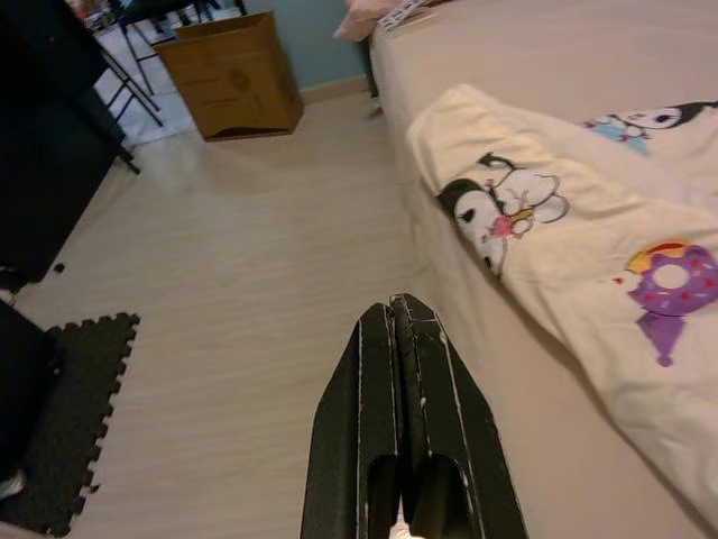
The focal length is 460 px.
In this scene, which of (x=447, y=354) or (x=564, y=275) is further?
(x=564, y=275)

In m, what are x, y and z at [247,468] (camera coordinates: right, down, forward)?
(-0.237, 0.400, 0.916)

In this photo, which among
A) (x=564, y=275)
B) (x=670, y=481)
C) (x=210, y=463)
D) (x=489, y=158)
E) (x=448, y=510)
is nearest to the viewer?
(x=448, y=510)

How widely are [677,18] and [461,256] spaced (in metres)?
0.737

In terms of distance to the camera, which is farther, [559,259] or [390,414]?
[559,259]

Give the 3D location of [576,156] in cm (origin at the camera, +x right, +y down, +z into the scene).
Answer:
(25.6, -13.7, 55.7)

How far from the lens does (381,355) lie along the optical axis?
85mm

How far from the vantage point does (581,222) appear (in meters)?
0.505

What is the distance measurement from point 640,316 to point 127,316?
4.067ft

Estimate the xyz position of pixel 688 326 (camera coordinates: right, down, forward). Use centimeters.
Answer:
(29.5, 5.2, 41.8)

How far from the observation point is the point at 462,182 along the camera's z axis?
60.0 cm

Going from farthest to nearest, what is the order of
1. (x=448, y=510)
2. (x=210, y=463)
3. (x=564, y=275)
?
(x=210, y=463), (x=564, y=275), (x=448, y=510)

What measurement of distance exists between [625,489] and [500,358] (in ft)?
0.562

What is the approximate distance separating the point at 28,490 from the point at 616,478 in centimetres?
111.8

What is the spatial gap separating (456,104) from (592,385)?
0.405 meters

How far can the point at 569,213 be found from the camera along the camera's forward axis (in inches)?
20.25

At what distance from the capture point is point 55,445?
1.024m

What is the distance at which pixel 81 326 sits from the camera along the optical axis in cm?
125.9

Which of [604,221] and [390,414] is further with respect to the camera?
[604,221]

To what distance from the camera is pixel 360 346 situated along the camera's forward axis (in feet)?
0.291

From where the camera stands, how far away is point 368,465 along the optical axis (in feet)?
0.224

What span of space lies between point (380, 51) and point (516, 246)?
0.824m

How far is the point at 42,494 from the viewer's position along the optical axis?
3.127ft
